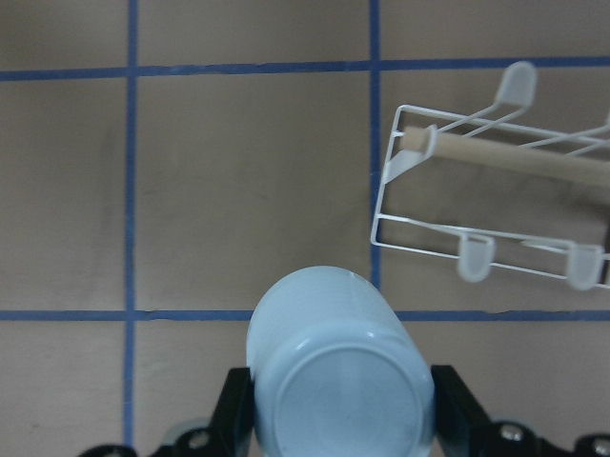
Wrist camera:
* **the spot at pixel (98,90) camera depth (centimetres):** 42.4
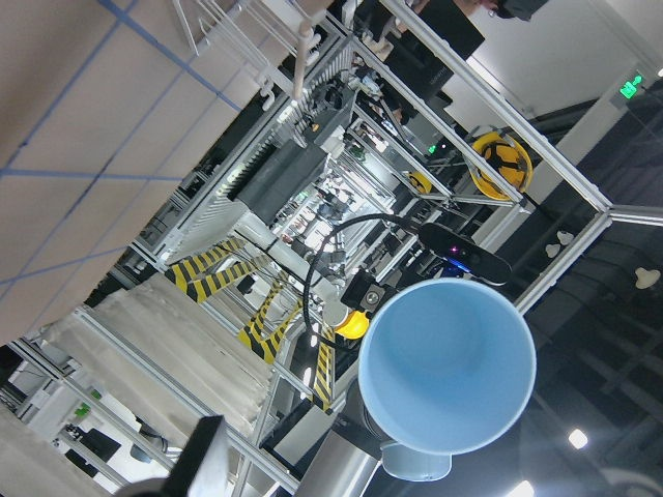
* **the spot at pixel (203,455) camera depth (centimetres):** 12.2
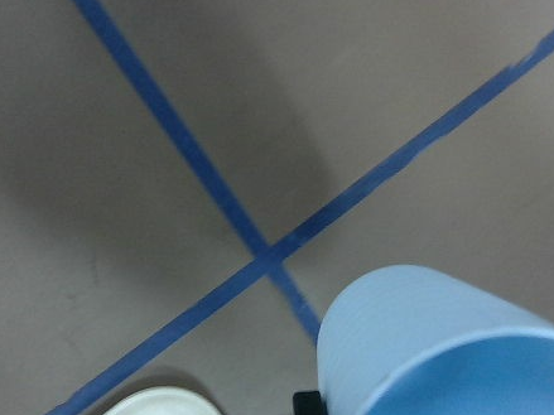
* **the spot at pixel (218,220) camera depth (centimetres):** 31.6
